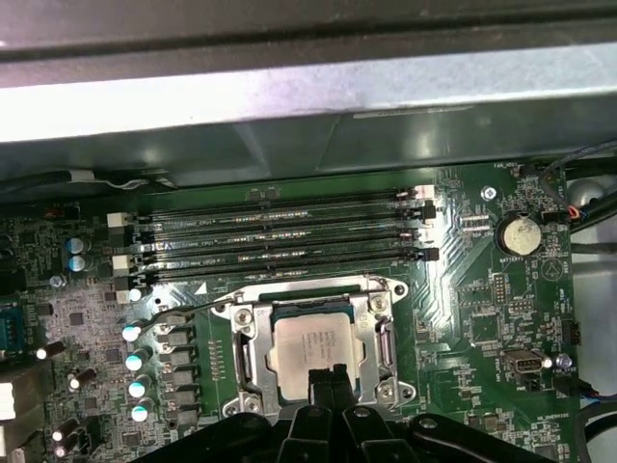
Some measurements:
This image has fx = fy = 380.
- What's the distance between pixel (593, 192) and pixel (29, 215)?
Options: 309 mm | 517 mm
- 309 mm
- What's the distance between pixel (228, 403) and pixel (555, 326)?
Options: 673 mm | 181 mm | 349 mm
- 181 mm
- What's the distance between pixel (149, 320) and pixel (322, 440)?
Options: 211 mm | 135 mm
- 135 mm
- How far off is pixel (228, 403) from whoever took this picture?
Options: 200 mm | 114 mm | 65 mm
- 200 mm
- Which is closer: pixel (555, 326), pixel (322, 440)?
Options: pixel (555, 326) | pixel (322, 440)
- pixel (322, 440)
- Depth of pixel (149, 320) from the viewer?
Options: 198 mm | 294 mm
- 198 mm
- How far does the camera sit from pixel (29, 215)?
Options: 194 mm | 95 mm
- 194 mm
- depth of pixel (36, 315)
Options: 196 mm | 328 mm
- 196 mm
